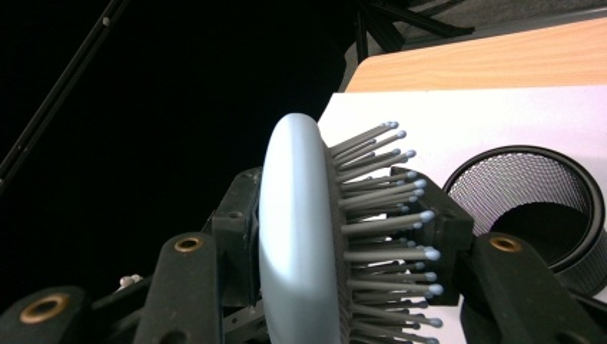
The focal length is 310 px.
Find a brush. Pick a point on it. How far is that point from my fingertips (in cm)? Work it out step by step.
Where the fingertips would meet: pixel (327, 189), depth ≈ 11.2 cm
Brush: pixel (351, 285), depth ≈ 7.8 cm
Ahead = object depth − fingertip depth = 7.8 − 11.2 = -3.4 cm
Right of the fingertips ≈ 0.3 cm
Down from the fingertips ≈ 2.2 cm
Total distance = √(ahead² + right² + down²) = √((-3.4)² + 0.3² + 2.2²) = 4.1 cm
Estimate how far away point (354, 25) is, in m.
1.44
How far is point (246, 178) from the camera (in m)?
0.10
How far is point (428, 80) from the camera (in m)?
0.46
